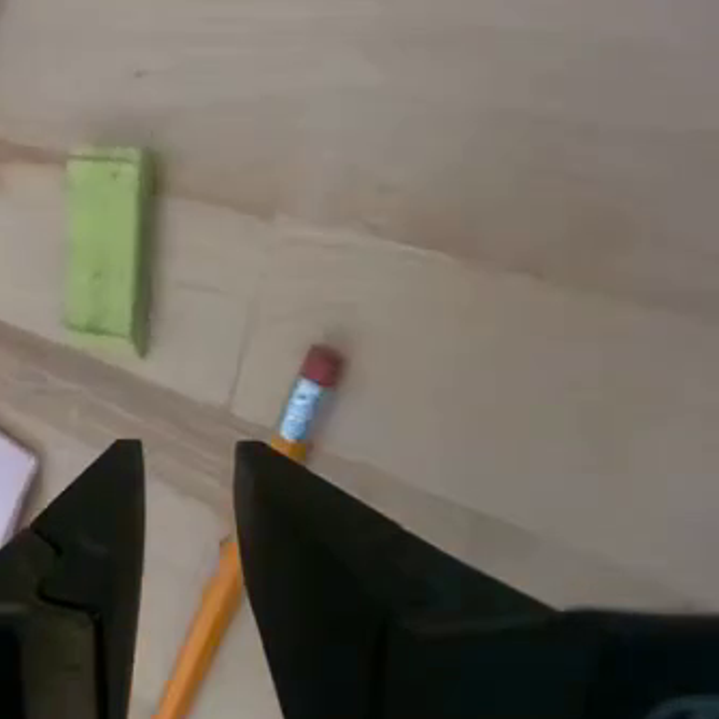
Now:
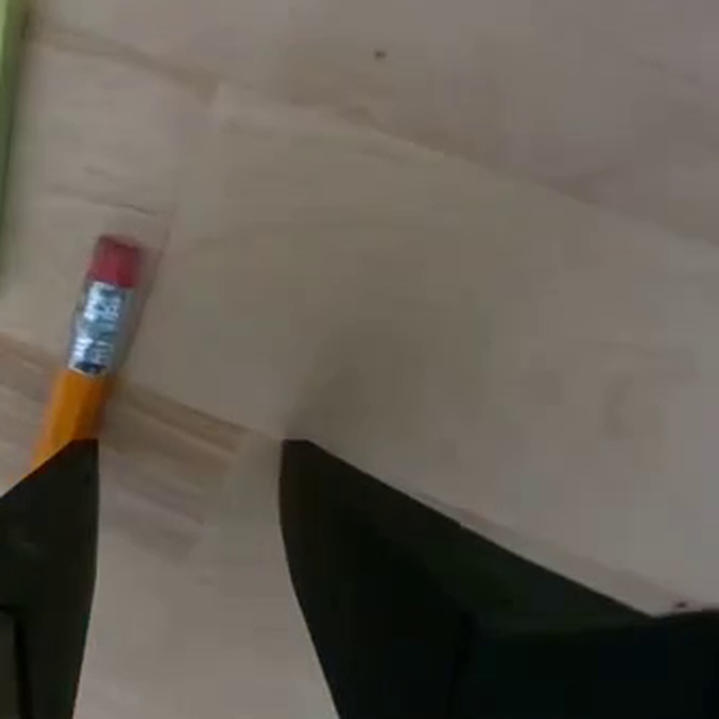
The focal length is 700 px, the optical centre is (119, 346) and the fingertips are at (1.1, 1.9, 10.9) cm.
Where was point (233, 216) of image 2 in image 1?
[293, 300]
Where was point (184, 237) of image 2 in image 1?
[262, 315]
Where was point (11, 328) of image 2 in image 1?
[157, 377]
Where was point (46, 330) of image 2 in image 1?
[179, 378]
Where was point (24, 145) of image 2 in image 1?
[159, 260]
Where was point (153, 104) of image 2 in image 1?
[238, 230]
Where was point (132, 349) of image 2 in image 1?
[235, 390]
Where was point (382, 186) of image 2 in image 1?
[392, 274]
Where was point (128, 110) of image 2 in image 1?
[222, 235]
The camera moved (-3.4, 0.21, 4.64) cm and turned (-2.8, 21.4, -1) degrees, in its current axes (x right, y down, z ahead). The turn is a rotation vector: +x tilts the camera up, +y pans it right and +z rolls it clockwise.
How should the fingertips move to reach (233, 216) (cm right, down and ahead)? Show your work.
In image 1: (293, 300)
Lens distortion: small
With the camera's turn undone = (293, 300) rotated by (2.8, -21.4, 1) degrees = (29, 267)
Shift in x = 29 - 233 = -204 px
Pixels from centre = 29 - 119 = -90 px
Depth = (focal length * move right - pixels from centre * move ahead) / shift = (700 * (-3.4) - (-90) * 4.64) / (-204) = (-2380 - (-417.6)) / (-204) = -1962.4 / (-204) = 9.6 cm
Right of the camera = (x - centre x) * depth / focal length = (233 - 119) * 9.6 / 700 = 1.6 cm
Down from the camera = (y - centre y) * depth / focal length = (216 - 346) * 9.6 / 700 = -1.8 cm
Offset = (right, down, depth) - fingertips = (1.6, -1.8, 9.6) - (1.1, 1.9, 10.9) = (0.5, -3.7, -1.3) cm
Would the fingertips close on that exact spot? no
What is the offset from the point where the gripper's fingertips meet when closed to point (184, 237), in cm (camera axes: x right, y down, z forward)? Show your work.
In image 1: (262, 315)
Lens distortion: small
With the camera's turn undone = (262, 315) rotated by (2.8, -21.4, 1) degrees = (-2, 281)
Shift in x = -2 - 184 = -186 px
Pixels from centre = -2 - 119 = -121 px
Depth = (focal length * move right - pixels from centre * move ahead) / shift = (700 * (-3.4) - (-121) * 4.64) / (-186) = (-2380 - (-561.44)) / (-186) = -1818.56 / (-186) = 9.8 cm
Right of the camera = (x - centre x) * depth / focal length = (184 - 119) * 9.8 / 700 = 0.9 cm
Down from the camera = (y - centre y) * depth / focal length = (237 - 346) * 9.8 / 700 = -1.5 cm
Offset = (right, down, depth) - fingertips = (0.9, -1.5, 9.8) - (1.1, 1.9, 10.9) = (-0.2, -3.4, -1.1) cm
Would the fingertips close on that exact spot? no
